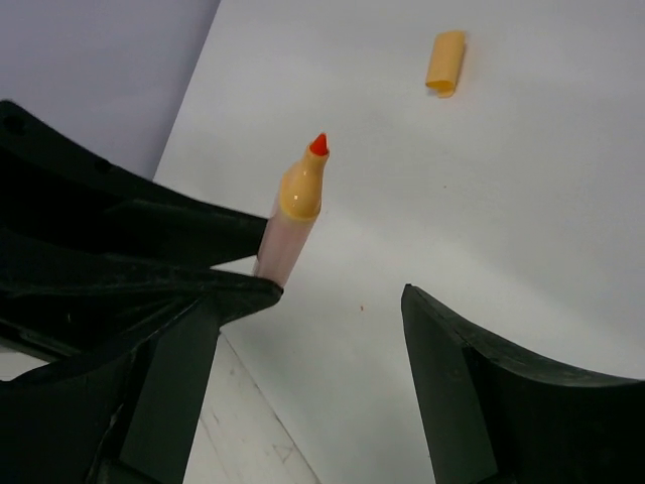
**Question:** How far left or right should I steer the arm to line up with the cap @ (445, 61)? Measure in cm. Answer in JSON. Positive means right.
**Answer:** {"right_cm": 9.6}

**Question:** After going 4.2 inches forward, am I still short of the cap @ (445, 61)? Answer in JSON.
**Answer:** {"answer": true}

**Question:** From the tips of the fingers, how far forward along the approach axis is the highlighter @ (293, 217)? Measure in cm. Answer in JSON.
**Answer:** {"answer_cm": 1.4}

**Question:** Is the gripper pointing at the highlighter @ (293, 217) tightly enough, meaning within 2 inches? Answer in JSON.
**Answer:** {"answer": true}

